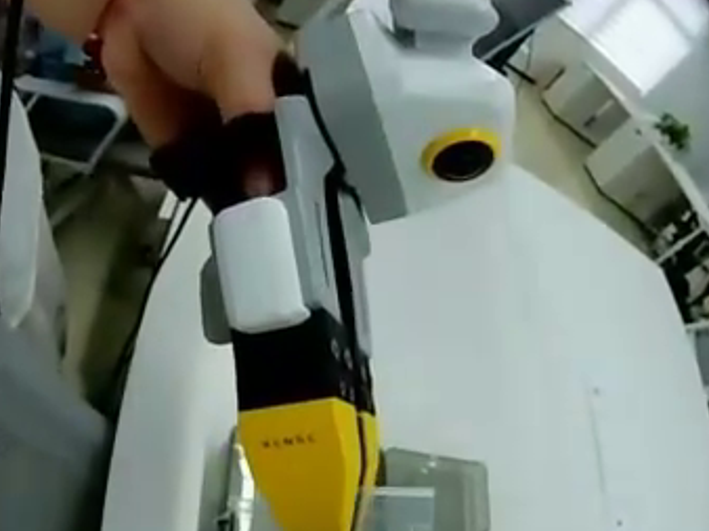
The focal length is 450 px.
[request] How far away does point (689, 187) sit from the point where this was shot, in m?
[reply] 2.95
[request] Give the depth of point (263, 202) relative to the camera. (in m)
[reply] 0.11
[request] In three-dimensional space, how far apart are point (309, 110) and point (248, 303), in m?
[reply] 0.06
